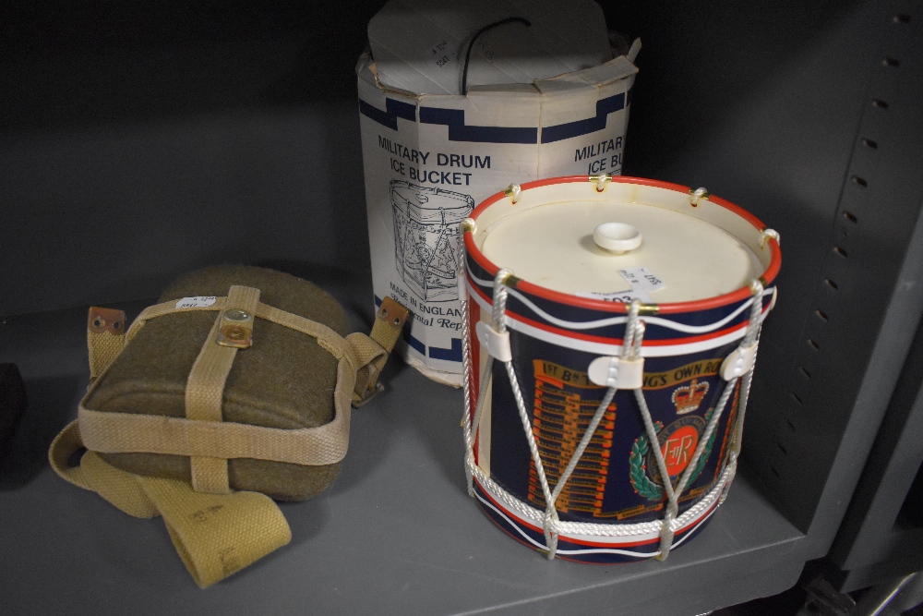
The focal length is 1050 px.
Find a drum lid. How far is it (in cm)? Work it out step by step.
Pixel: (610, 273)
Opposite edges: (477, 229), (762, 259)
Span in pixels = sqrt((762 - 477)^2 + (259 - 229)^2) = 287 px
Actual span: about 20.2 cm
Distance = focal length * actual span / span in pixels = 1050 * 20.2 / 287 = 73.9 cm
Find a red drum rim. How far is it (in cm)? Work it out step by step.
Pixel: (619, 306)
Opposite edges: (464, 239), (780, 264)
Span in pixels = sqrt((780 - 464)^2 + (264 - 239)^2) = 317 px
Actual span: about 19.8 cm
Distance = focal length * actual span / span in pixels = 1050 * 19.8 / 317 = 65.6 cm
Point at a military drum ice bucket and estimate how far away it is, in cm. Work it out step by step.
Pixel: (609, 358)
Opposite edges: (581, 561), (631, 178)
Span in pixels = sqrt((631 - 581)^2 + (561 - 178)^2) = 386 px
Actual span: about 26.2 cm
Distance = focal length * actual span / span in pixels = 1050 * 26.2 / 386 = 71.3 cm
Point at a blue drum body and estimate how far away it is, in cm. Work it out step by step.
Pixel: (620, 429)
Opposite edges: (545, 549), (687, 188)
Span in pixels = sqrt((687 - 545)^2 + (549 - 188)^2) = 388 px
Actual span: about 25.7 cm
Distance = focal length * actual span / span in pixels = 1050 * 25.7 / 388 = 69.5 cm
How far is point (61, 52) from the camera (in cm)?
93.7
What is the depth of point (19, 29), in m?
0.918
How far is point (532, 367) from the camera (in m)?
0.692
